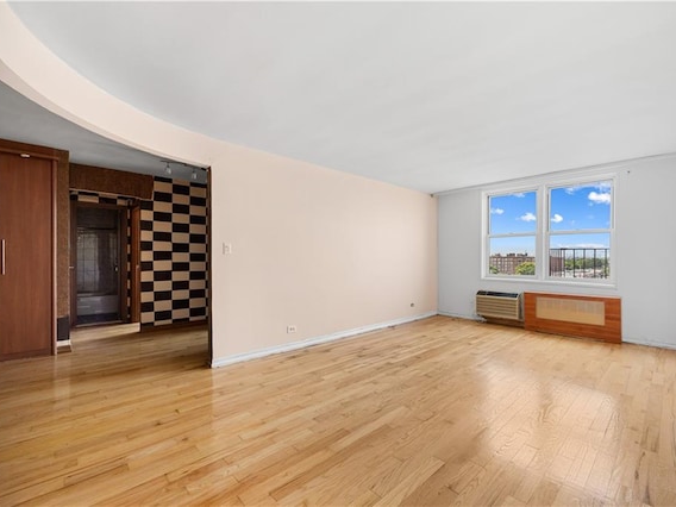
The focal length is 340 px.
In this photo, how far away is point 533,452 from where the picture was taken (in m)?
2.04

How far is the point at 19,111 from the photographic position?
3.21m

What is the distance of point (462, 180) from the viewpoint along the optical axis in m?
5.57

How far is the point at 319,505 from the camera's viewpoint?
164 cm

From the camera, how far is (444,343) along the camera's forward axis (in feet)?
15.1

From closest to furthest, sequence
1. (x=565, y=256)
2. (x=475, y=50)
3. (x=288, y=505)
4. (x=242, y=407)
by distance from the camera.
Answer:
1. (x=288, y=505)
2. (x=475, y=50)
3. (x=242, y=407)
4. (x=565, y=256)

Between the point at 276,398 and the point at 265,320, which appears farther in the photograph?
the point at 265,320

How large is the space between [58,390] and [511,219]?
6484 millimetres

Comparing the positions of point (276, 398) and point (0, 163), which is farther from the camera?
point (0, 163)

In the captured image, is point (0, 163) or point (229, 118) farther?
point (0, 163)

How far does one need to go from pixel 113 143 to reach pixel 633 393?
6.00 meters

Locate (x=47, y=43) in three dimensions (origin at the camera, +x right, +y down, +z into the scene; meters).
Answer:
(-1.76, -1.27, 2.07)

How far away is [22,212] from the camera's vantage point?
4038mm

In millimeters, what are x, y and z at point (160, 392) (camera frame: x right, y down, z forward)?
(-1591, 1242, 3040)

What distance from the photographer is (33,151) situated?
13.4ft

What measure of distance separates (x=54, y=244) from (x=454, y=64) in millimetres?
4843

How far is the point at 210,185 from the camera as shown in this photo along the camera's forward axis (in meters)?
3.76

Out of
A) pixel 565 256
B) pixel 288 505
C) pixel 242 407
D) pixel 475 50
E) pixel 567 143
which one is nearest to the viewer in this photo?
pixel 288 505

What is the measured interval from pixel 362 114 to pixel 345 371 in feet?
8.35

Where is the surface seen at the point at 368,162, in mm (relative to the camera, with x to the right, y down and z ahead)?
(418, -1245, 4587)

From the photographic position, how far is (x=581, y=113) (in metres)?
2.97

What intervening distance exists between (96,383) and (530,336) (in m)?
5.44

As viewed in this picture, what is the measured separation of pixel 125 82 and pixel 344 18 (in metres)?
1.77
